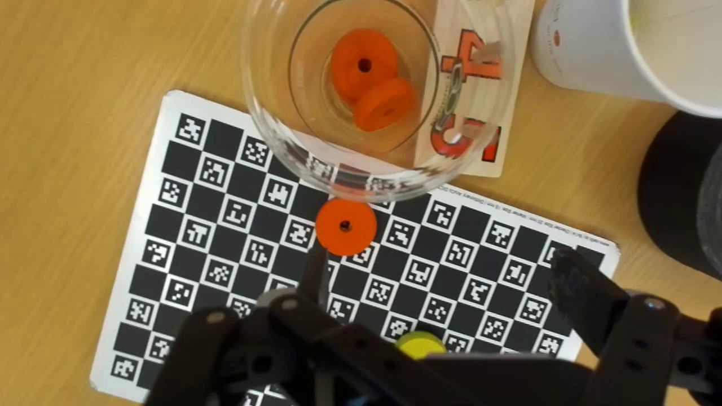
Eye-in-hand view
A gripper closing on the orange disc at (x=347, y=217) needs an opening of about 3.6 cm.
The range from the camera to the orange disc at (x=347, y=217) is 24.5 cm.
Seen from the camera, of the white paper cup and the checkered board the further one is the checkered board.
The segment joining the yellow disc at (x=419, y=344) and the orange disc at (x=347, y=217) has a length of 9.3 cm.
